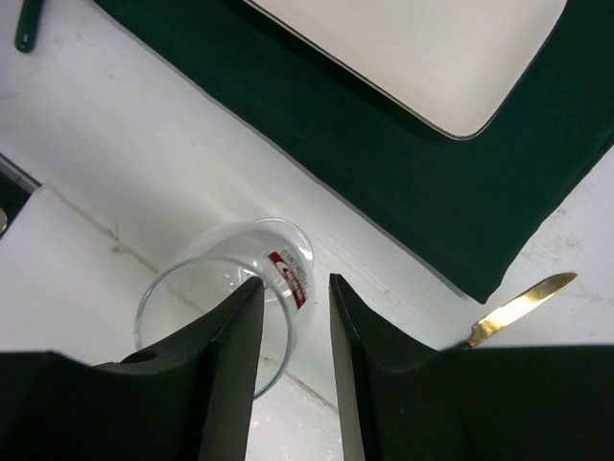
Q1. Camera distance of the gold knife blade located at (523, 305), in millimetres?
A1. About 345 millimetres from the camera.

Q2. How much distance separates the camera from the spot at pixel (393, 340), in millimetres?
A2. Somewhere near 82 millimetres.

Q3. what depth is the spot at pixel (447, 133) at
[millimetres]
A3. Close to 301 millimetres.

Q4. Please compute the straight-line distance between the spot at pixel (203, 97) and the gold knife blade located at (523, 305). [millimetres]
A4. Roughly 343 millimetres in a straight line.

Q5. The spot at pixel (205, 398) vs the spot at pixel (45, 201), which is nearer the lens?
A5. Should be the spot at pixel (205, 398).

